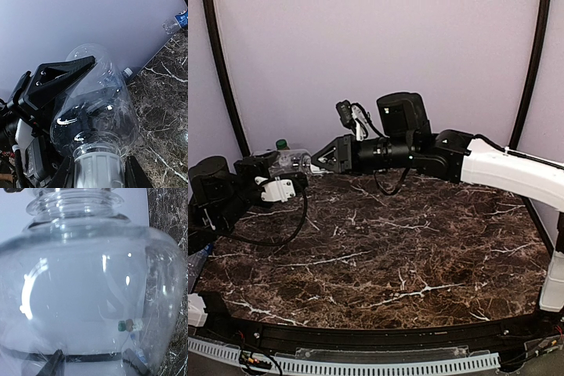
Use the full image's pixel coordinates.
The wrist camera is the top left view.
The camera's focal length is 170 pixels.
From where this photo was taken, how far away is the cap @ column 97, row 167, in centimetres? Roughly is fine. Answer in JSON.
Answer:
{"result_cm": 8}
